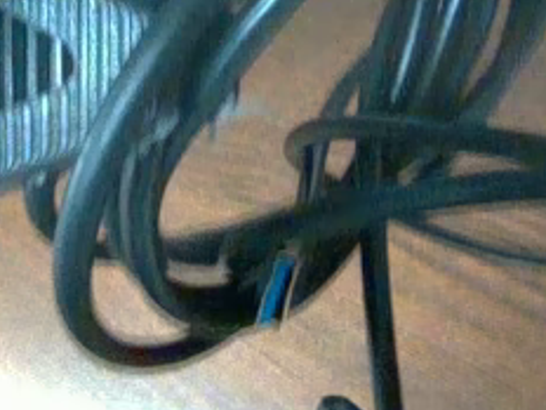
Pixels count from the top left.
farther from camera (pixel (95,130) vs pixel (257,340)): Pixel (257,340).
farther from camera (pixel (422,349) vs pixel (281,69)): Pixel (281,69).
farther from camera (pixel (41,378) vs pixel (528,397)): Pixel (41,378).
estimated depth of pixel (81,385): 17 inches.
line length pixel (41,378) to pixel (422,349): 10 inches.
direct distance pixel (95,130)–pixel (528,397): 9 inches.
